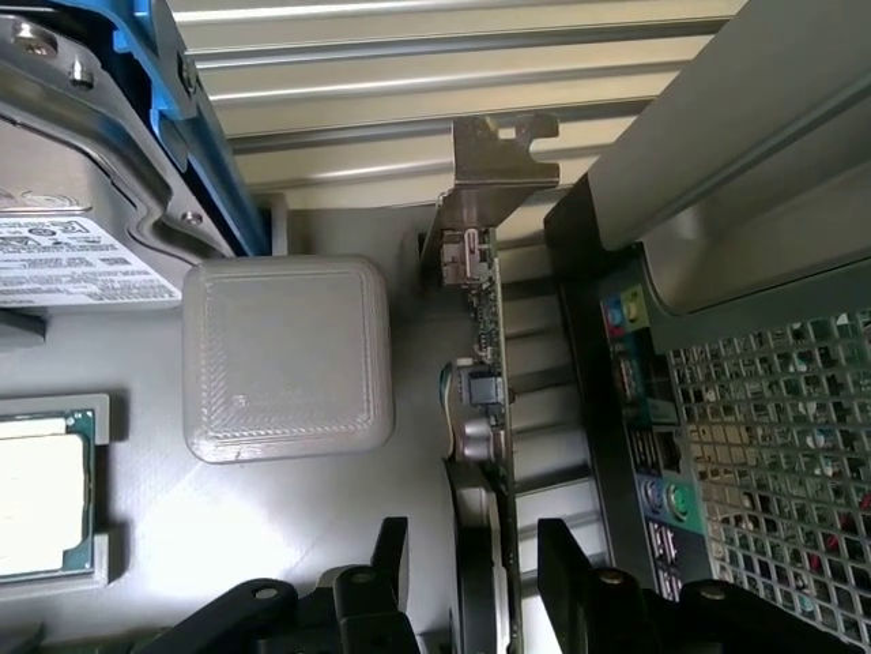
The real width of the block at (286, 361) is roughly 1.1 inches.
Out of the block at (286, 361) and the gpu at (496, 341), the one further from the camera is the gpu.
A string stretched from the gpu at (496, 341) to the grille at (777, 450) would measure 3.1 inches.
